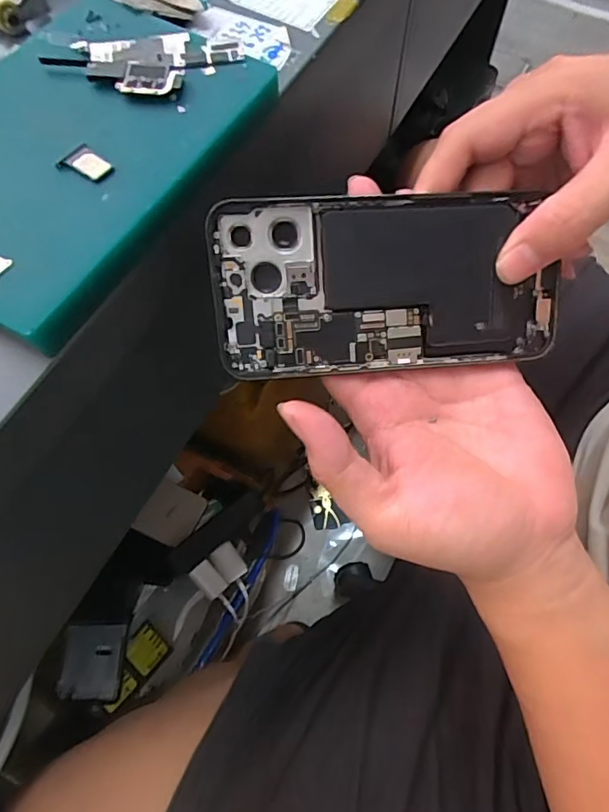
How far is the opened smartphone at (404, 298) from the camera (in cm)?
23.1
